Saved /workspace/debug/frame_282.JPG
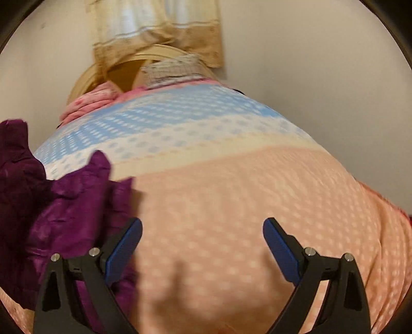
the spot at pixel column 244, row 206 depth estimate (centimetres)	21
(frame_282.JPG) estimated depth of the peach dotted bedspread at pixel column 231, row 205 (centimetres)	21
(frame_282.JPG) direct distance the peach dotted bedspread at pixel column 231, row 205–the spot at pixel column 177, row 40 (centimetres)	178
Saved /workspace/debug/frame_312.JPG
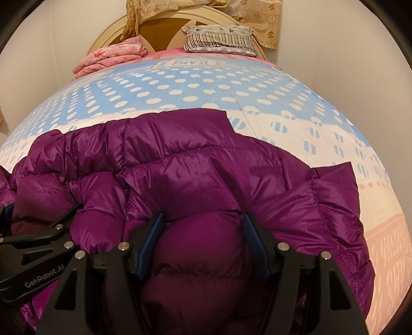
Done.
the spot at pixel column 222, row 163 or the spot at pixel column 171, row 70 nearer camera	spot at pixel column 222, row 163
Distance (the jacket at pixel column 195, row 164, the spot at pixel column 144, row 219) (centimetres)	5
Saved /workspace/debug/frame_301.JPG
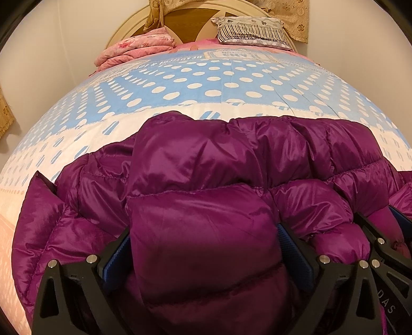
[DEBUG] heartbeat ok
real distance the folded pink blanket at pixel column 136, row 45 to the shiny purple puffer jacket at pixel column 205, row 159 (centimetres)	113
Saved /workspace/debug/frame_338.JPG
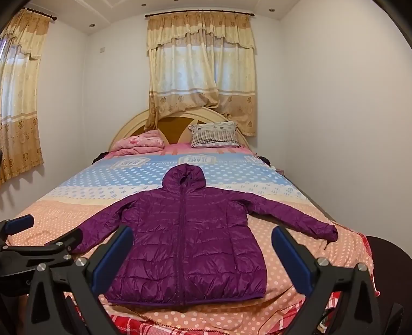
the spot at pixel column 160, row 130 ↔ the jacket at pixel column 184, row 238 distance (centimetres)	183
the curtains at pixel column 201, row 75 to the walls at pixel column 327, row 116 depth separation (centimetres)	59
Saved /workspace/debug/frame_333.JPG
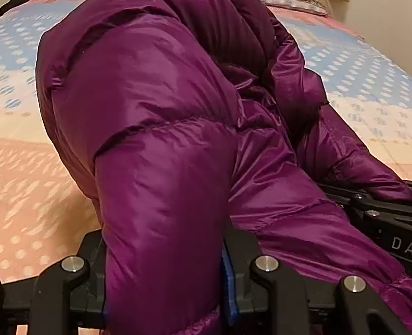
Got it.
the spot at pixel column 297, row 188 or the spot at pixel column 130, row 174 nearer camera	spot at pixel column 130, row 174
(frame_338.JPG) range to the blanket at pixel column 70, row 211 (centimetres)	56
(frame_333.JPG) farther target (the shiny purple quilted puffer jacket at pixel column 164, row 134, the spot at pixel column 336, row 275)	spot at pixel column 336, row 275
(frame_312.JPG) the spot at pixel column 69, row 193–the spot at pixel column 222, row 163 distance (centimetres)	13
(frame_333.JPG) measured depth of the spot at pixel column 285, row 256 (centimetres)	11
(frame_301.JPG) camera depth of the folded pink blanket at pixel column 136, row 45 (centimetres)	76
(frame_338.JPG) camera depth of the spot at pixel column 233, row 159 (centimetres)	135
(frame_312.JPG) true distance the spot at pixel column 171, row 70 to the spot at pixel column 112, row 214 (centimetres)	51
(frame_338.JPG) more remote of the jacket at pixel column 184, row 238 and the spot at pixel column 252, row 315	jacket at pixel column 184, row 238
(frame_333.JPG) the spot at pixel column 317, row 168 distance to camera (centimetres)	20
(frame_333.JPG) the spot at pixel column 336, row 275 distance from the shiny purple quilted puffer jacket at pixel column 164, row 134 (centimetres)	9
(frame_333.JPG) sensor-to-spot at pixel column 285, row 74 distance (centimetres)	18
